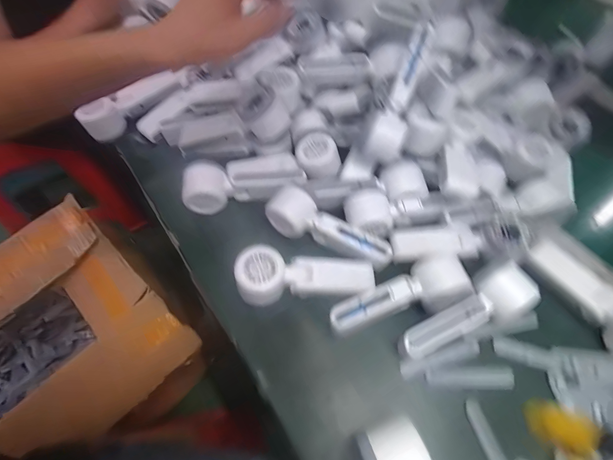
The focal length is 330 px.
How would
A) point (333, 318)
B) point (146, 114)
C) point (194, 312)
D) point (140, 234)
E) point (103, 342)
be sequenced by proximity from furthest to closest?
point (194, 312) → point (140, 234) → point (103, 342) → point (146, 114) → point (333, 318)

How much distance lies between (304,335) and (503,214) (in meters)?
0.290

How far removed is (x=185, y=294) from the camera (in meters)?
1.152

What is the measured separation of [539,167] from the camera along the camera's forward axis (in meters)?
0.465

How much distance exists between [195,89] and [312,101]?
18.1 centimetres

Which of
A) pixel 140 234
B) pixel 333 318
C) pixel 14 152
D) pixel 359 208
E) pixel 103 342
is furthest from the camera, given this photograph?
pixel 140 234

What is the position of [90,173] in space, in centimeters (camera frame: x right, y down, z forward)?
(-63.8, -16.7, 96.7)

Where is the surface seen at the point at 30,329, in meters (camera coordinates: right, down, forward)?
(-0.585, 0.210, 0.694)

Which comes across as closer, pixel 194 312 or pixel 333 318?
pixel 333 318

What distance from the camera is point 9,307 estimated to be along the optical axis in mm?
640

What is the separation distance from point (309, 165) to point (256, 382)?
0.938 feet

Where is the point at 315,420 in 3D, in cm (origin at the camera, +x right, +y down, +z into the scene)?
(0.9, 20.9, 35.9)

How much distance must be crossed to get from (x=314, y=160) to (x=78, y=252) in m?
0.555

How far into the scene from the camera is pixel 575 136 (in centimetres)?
49.8

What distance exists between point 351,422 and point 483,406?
0.458 feet

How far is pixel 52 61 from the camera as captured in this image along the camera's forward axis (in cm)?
29.8

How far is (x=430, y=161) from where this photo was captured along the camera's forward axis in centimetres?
45.8

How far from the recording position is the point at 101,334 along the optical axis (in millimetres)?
647

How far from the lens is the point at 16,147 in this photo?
79.1 cm

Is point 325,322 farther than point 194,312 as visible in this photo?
No

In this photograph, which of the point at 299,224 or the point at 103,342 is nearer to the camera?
the point at 299,224

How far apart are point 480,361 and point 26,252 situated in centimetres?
86.5

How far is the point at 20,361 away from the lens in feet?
2.227
